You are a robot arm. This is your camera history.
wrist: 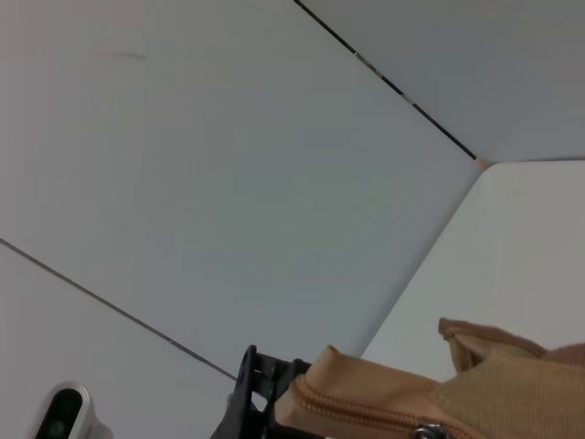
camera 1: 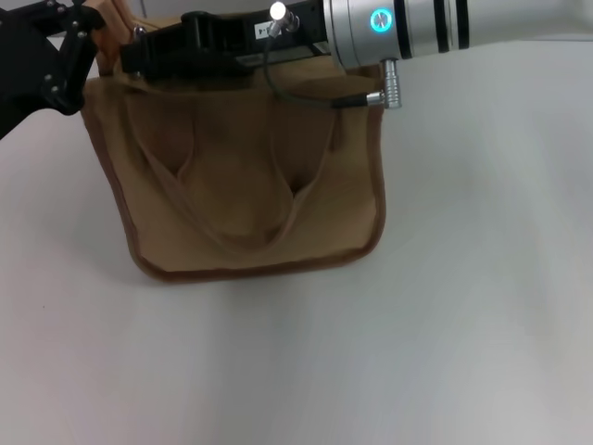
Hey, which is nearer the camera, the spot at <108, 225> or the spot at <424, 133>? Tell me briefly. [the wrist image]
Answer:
Looks like the spot at <108, 225>.
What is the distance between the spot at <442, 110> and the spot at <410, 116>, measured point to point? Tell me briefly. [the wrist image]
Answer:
Straight line: 0.044 m.
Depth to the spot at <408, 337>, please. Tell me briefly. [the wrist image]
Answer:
The depth is 0.637 m.
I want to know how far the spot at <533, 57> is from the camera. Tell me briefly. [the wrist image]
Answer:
Roughly 0.487 m.
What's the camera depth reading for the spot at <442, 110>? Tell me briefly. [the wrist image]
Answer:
It's roughly 0.658 m from the lens.
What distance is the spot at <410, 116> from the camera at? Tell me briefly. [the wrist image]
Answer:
The spot at <410, 116> sits about 0.688 m away.
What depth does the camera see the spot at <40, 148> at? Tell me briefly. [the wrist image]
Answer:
Its depth is about 0.573 m.
